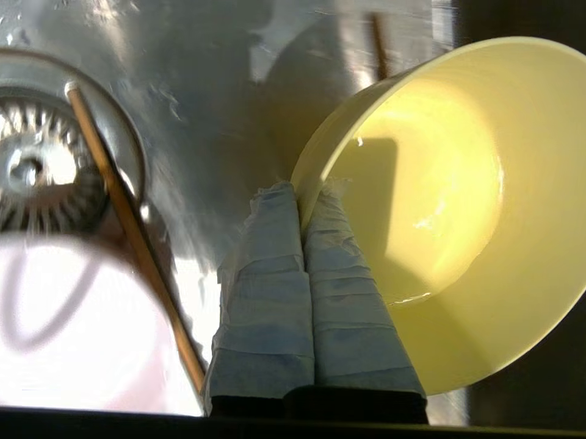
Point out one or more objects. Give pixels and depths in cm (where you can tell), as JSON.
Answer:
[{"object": "chopstick", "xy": [129, 225], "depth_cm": 20.3}, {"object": "tilted yellow-green bowl", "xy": [476, 201]}, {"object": "pink bowl", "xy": [25, 324], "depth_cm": 17.6}]

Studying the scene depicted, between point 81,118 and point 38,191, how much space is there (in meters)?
0.043

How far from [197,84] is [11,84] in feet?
0.274

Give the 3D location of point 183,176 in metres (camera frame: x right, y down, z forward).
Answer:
(-0.059, -0.023, 0.204)

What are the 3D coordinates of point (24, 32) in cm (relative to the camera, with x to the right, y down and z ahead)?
(-11.8, -8.3, 16.2)

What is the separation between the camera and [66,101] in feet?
0.570

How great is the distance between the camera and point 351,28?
204 mm

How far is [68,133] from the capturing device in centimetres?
18.0

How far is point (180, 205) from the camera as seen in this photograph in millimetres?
212

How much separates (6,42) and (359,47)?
0.167 m

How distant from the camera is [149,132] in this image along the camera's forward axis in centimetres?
19.1

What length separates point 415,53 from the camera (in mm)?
218

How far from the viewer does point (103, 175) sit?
18.8 cm

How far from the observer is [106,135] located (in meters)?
0.186

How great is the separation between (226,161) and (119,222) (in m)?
0.065
